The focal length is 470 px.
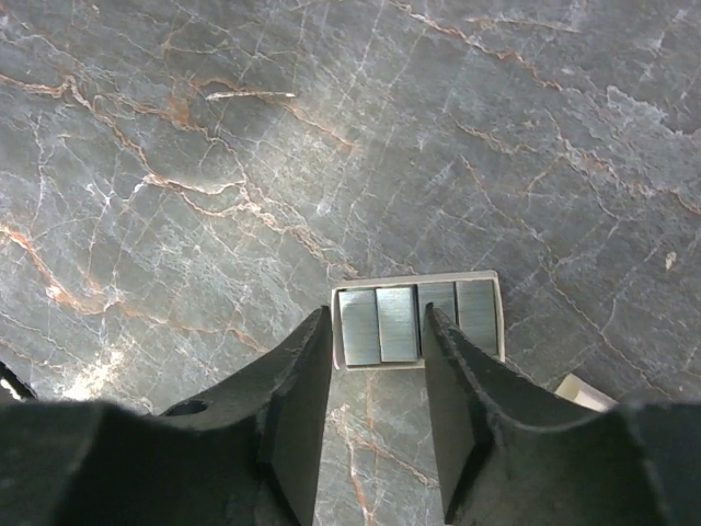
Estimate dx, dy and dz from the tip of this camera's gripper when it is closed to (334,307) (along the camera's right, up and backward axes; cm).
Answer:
(-1.4, 0.2, -1.9)

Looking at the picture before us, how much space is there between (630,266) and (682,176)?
33 mm

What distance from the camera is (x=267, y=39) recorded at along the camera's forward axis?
0.552 feet

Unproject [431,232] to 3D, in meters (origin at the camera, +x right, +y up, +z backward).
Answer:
(0.029, 0.011, -0.165)

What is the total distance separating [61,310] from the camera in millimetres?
203

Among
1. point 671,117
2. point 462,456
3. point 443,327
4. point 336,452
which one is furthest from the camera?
point 336,452

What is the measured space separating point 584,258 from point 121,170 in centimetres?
17.4

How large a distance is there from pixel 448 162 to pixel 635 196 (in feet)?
0.205

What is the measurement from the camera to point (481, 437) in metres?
0.065

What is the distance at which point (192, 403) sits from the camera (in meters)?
0.078

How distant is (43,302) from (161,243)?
61 millimetres

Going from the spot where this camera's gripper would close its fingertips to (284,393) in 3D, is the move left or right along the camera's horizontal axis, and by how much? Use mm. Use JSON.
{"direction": "left", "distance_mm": 20}

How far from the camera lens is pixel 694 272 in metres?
0.149

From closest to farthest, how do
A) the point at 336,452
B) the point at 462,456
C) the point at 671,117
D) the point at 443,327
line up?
1. the point at 462,456
2. the point at 443,327
3. the point at 671,117
4. the point at 336,452

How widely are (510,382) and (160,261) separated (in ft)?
0.488

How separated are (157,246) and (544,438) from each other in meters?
0.175

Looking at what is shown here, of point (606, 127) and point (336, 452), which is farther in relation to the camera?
point (336, 452)

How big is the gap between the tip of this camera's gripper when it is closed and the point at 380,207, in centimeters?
4.1

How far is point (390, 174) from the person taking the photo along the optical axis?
166mm

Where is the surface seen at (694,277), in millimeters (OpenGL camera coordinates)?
(114, -5, -149)

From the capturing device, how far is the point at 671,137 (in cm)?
14.4

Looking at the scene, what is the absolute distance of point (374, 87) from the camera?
0.163 m

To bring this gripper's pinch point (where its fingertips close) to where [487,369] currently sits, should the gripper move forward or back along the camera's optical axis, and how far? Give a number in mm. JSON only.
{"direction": "back", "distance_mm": 57}

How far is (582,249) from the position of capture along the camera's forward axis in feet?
0.509

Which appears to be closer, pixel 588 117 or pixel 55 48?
pixel 588 117

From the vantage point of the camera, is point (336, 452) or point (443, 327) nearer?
point (443, 327)

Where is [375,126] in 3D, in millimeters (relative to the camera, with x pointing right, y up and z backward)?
(9, 47, -164)
